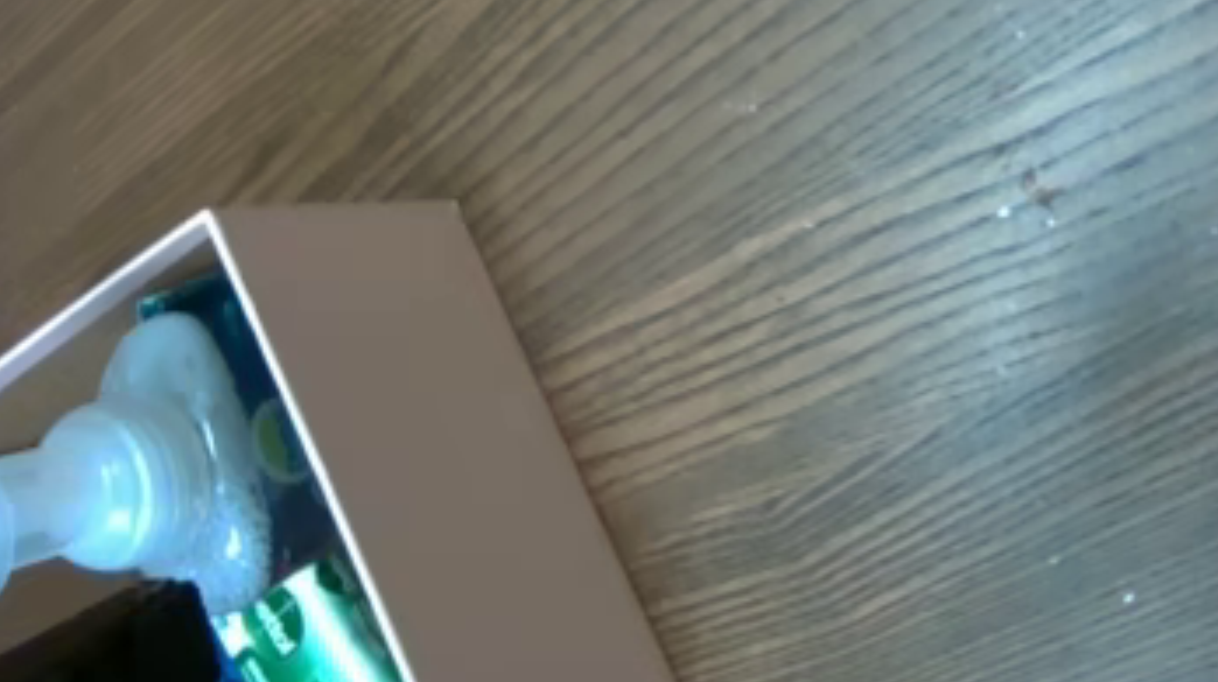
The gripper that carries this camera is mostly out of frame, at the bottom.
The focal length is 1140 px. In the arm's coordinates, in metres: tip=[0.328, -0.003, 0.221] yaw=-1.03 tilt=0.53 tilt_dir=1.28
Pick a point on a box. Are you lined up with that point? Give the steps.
Box: at (530, 662)
Spot straight below the gripper: (1056, 328)
Offset right in the image ~ -0.128 m
Offset up in the image ~ -0.091 m
Image right, in the arm's axes = (cos(yaw), sin(yaw)) = (cos(-1.03), sin(-1.03)) = (0.515, -0.857)
Image up, in the arm's axes = (-sin(yaw), cos(yaw)) = (0.857, 0.515)
Move = offset right * image right + offset up * image up = -0.128 * (0.515, -0.857) + (-0.091) * (0.857, 0.515) = (-0.144, 0.063) m
Goal = tip + move = (0.328, -0.003) + (-0.144, 0.063) = (0.184, 0.060) m
Distance to move = sqrt((-0.144)**2 + 0.063**2) = 0.157 m
Lined up (within 0.02 m)? 0.157 >= 0.02, so no
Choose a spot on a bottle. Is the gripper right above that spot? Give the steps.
Bottle: at (127, 498)
Spot straight below the gripper: (1056, 328)
Offset right in the image ~ -0.206 m
Offset up in the image ~ -0.040 m
Image right, in the arm's axes = (cos(yaw), sin(yaw)) = (cos(-1.03), sin(-1.03)) = (0.515, -0.857)
Image up, in the arm's axes = (-sin(yaw), cos(yaw)) = (0.857, 0.515)
Move = offset right * image right + offset up * image up = -0.206 * (0.515, -0.857) + (-0.040) * (0.857, 0.515) = (-0.140, 0.156) m
Goal = tip + move = (0.328, -0.003) + (-0.140, 0.156) = (0.188, 0.153) m
Distance to move = sqrt((-0.140)**2 + 0.156**2) = 0.210 m
Lined up (within 0.02 m)? 0.210 >= 0.02, so no
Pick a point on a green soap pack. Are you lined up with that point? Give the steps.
Green soap pack: at (313, 662)
Spot straight below the gripper: (1056, 328)
Offset right in the image ~ -0.235 m
Offset up in the image ~ -0.123 m
Image right, in the arm's axes = (cos(yaw), sin(yaw)) = (cos(-1.03), sin(-1.03)) = (0.515, -0.857)
Image up, in the arm's axes = (-sin(yaw), cos(yaw)) = (0.857, 0.515)
Move = offset right * image right + offset up * image up = -0.235 * (0.515, -0.857) + (-0.123) * (0.857, 0.515) = (-0.226, 0.138) m
Goal = tip + move = (0.328, -0.003) + (-0.226, 0.138) = (0.102, 0.135) m
Distance to move = sqrt((-0.226)**2 + 0.138**2) = 0.265 m
Lined up (within 0.02 m)? 0.265 >= 0.02, so no
